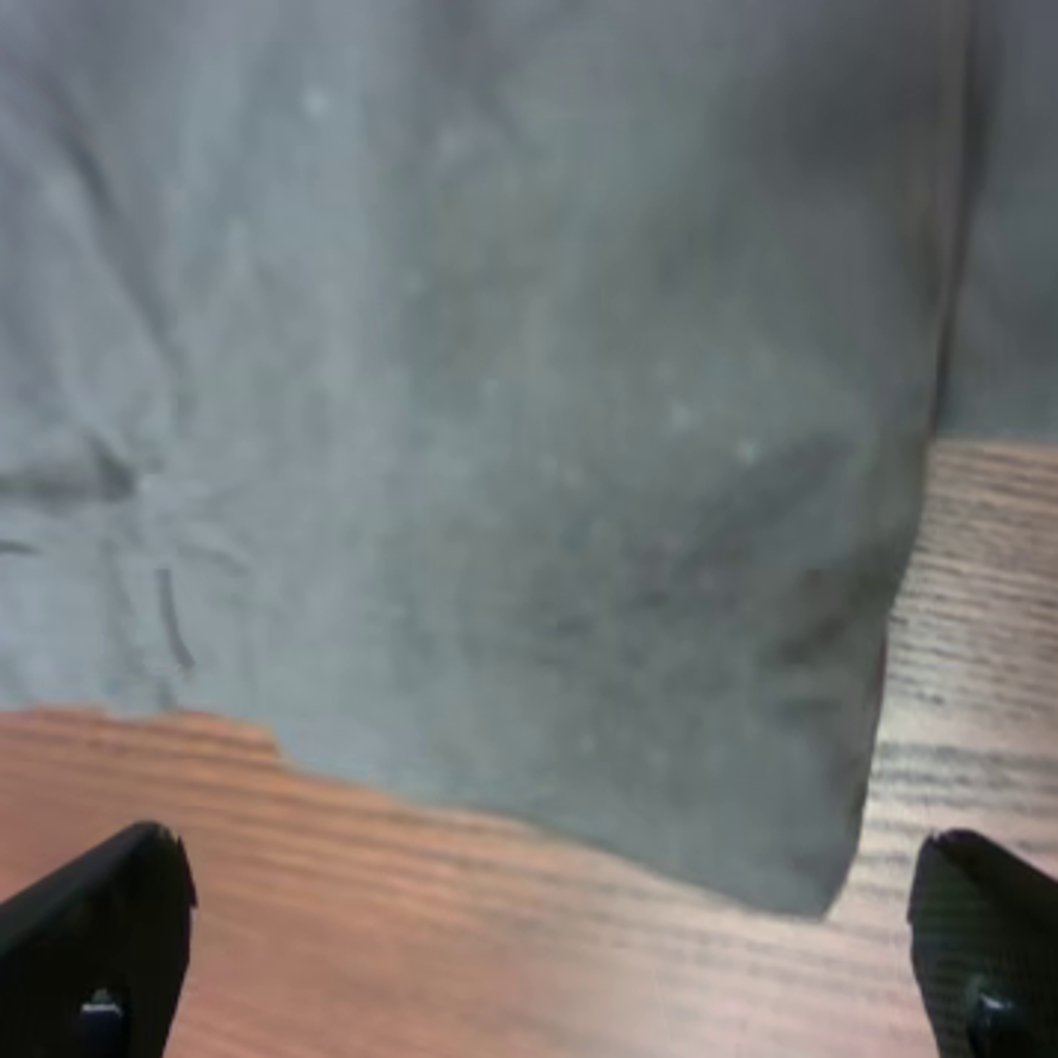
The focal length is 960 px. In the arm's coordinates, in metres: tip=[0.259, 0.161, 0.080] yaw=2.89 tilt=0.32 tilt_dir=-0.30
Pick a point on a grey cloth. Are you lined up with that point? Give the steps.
Grey cloth: at (303, 357)
Where the gripper would land: (694, 560)
Offset right in the picture ~ -0.070 m
Offset up in the picture ~ 0.030 m
Picture right, in the arm's axes = (cos(yaw), sin(yaw)) = (cos(2.89), sin(2.89)) = (-0.969, 0.249)
Picture up, in the arm's axes = (-sin(yaw), cos(yaw)) = (-0.249, -0.969)
Move = offset right * picture right + offset up * picture up = -0.070 * (-0.969, 0.249) + 0.030 * (-0.249, -0.969) = (0.060, -0.046) m
Goal = tip + move = (0.259, 0.161) + (0.060, -0.046) = (0.319, 0.115) m
Length of the move = sqrt(0.060**2 + (-0.046)**2) = 0.076 m
Lined up (within 0.02 m)? 0.076 >= 0.02, so no
